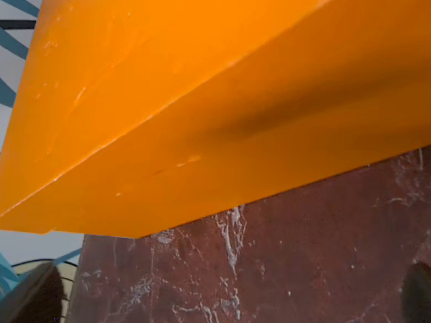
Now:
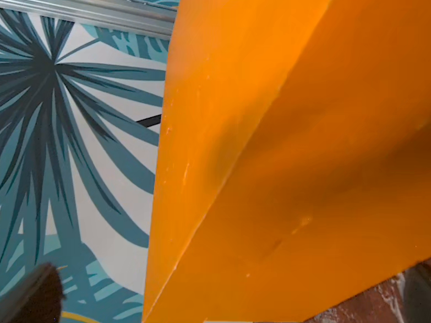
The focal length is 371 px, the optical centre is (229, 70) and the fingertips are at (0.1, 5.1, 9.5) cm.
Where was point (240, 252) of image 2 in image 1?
[122, 175]
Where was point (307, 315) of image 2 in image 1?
[146, 232]
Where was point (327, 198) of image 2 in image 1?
[221, 144]
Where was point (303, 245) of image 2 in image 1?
[177, 177]
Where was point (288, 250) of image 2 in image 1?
[163, 179]
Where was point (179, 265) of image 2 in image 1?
[58, 179]
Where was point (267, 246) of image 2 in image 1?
[148, 173]
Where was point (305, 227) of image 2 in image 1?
[190, 163]
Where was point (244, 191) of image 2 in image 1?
[158, 127]
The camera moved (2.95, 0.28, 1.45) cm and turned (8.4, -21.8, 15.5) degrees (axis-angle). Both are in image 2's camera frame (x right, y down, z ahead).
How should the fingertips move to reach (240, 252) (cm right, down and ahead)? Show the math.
In image 1: (122, 175)
Lens distortion: small
Without the rotation = (122, 175) rotated by (-8.4, 21.8, -15.5) degrees = (303, 240)
Disparity in x = 303 − 240 = 63 px
Pixels from centre = 303 − 229 = 74 px
Depth = (focal length × move right − pixels from centre × move ahead) / disparity = (371 × 2.95 − 74 × 1.45) / 63 = (1094.45 − 107.3) / 63 = 987.15 / 63 = 15.7 cm
Right of the camera ≈ 0.5 cm
Down from the camera ≈ 7.2 cm
From the fingertips = (right, down, depth) − fingertips = (0.5, 7.2, 15.7) − (0.1, 5.1, 9.5) = (0.4, 2.1, 6.2) cm
Would the fingertips close on that exact spot? no
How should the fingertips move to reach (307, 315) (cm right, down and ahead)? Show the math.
In image 1: (146, 232)
Lens distortion: small, but non-square pixels can throw off triangulation
Depth by eye ≈ 25.3 cm
Right of the camera ≈ 5.4 cm
Down from the camera ≈ 15.6 cm
From the fingertips = (right, down, depth) − fingertips = (5.4, 15.6, 25.3) − (0.1, 5.1, 9.5) = (5.3, 10.5, 15.8) cm
Would the fingertips close on that exact spot? no
